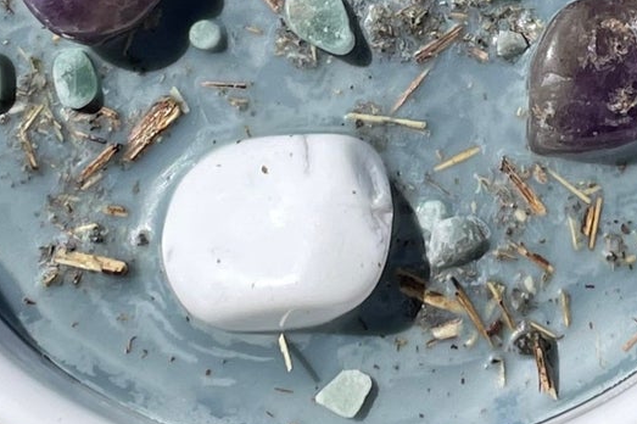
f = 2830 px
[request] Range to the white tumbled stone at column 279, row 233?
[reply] 34 cm.
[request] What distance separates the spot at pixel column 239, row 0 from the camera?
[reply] 36 cm.
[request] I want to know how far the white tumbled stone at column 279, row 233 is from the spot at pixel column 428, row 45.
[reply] 3 cm.
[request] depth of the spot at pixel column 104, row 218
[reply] 36 cm.
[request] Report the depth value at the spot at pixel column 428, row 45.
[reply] 36 cm.
